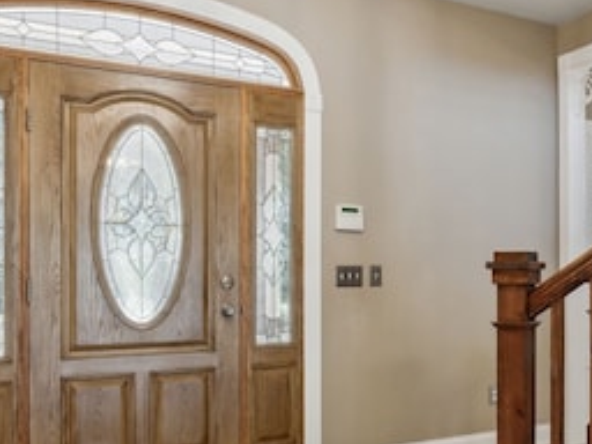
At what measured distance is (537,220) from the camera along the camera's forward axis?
13.9 feet

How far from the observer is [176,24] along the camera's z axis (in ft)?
12.3

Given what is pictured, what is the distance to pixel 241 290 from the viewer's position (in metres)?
3.63

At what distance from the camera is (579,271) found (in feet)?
6.40

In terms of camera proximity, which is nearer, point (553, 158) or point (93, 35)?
point (93, 35)

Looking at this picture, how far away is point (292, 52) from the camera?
151 inches

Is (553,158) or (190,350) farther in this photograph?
(553,158)

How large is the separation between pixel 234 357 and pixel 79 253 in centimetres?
89

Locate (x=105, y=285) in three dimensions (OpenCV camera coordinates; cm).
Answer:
(-87, 32, 347)

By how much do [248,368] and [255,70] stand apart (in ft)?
5.33

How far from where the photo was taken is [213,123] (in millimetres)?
3663

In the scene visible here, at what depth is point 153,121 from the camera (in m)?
3.59

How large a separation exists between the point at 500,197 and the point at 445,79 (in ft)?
2.73

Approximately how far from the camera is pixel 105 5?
11.9 ft

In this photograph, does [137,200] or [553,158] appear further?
[553,158]

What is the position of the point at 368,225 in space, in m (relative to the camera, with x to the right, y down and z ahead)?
(0.45, 0.02, 3.88)

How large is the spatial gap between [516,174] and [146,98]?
7.44 ft

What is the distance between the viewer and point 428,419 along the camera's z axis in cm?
388

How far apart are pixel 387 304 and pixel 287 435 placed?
0.93 m

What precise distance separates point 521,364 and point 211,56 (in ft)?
8.05

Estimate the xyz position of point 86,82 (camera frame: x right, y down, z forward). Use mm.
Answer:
(-936, -648, 3514)
